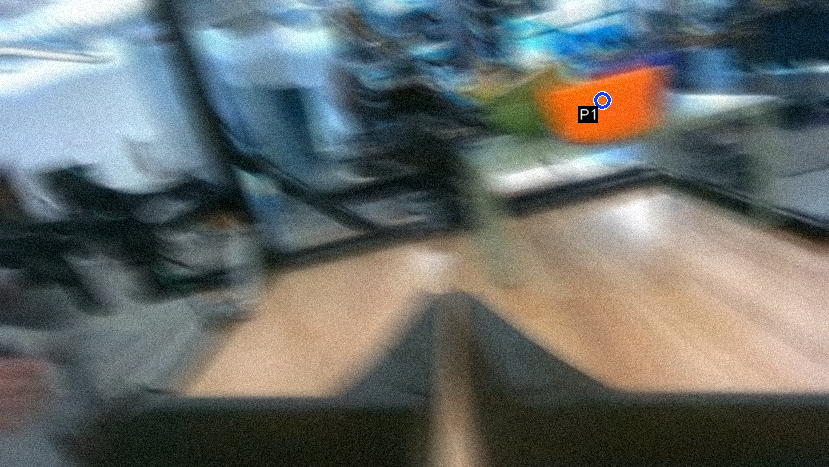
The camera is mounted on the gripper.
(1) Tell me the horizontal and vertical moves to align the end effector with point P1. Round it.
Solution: Move 0.19 m right and 0.03 m up.
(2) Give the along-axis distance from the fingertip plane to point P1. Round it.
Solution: About 0.36 m along the axis.
